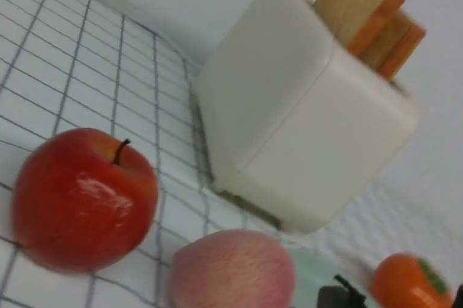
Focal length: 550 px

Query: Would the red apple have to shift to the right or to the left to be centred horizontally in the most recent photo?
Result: Right.
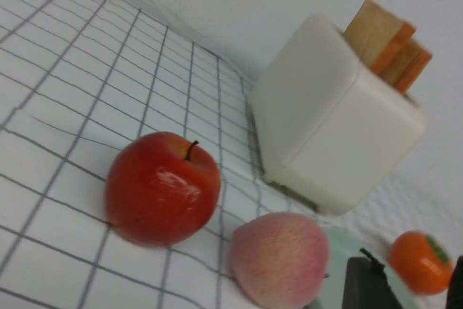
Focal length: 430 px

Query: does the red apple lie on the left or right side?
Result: Left.
